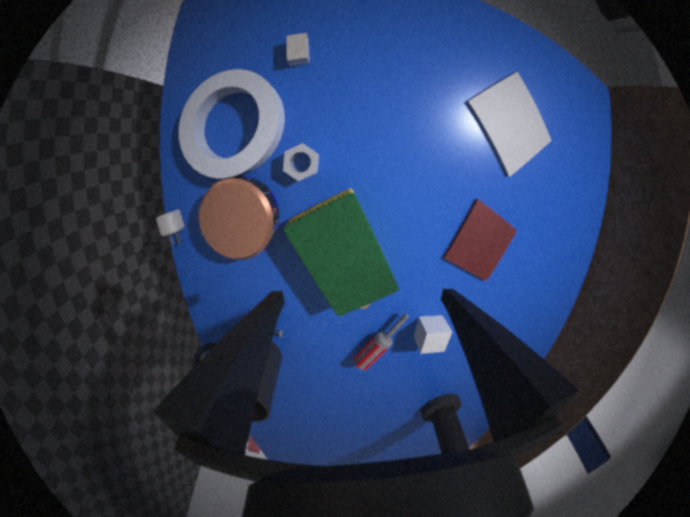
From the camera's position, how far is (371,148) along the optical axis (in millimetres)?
217

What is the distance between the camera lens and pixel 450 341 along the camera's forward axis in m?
0.33

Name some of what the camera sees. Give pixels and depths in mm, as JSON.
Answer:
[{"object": "sponge", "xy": [342, 253], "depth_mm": 223}, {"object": "can", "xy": [238, 218], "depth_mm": 206}, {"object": "tile", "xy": [480, 241], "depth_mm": 254}, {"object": "screwdriver", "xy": [376, 346], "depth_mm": 288}, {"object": "block", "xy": [432, 334], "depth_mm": 269}, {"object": "nut", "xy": [289, 162], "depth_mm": 205}]

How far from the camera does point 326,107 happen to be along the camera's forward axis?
7.82 inches

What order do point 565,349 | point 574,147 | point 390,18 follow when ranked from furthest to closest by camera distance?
point 565,349, point 574,147, point 390,18

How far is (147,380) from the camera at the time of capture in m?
0.40

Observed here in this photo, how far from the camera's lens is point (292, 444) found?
0.47 metres

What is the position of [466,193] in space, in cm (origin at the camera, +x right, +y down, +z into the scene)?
(13.9, -7.5, 23.6)

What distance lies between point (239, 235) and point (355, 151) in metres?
0.14

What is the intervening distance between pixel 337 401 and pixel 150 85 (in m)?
0.87

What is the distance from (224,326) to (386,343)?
0.23 m

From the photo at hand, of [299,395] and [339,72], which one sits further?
[299,395]

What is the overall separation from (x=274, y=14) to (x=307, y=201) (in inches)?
9.15

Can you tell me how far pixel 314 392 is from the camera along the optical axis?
364 mm

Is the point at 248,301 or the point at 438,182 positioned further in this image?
the point at 248,301

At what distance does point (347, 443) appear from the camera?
0.47 meters

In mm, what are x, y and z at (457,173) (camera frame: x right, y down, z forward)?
(125, -94, 227)

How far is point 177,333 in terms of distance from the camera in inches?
22.77
